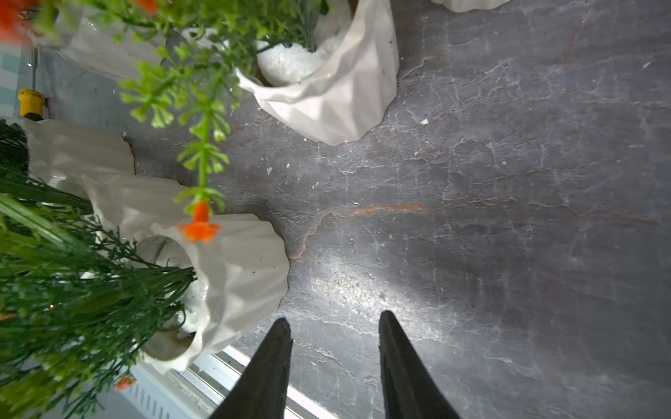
### Compute the depth of the surface at [169, 362] in camera coordinates.
a) 103.4 centimetres
b) 27.0 centimetres
c) 13.8 centimetres
d) 52.8 centimetres
c) 13.8 centimetres

### Please tell me the depth of the surface at [475, 377] as seen from the camera.
a) 14.9 centimetres
b) 9.3 centimetres
a) 14.9 centimetres

### What's nearer the camera in this picture, the surface at [133, 280] or the surface at [519, 238]?
a) the surface at [133, 280]
b) the surface at [519, 238]
a) the surface at [133, 280]

### So how far away from us is the surface at [598, 289] in this picture?
a) 12.9 centimetres
b) 7.7 centimetres
a) 12.9 centimetres

### Which has more distance from the camera: the surface at [315, 306] or the surface at [541, 252]?
a) the surface at [315, 306]
b) the surface at [541, 252]
a) the surface at [315, 306]

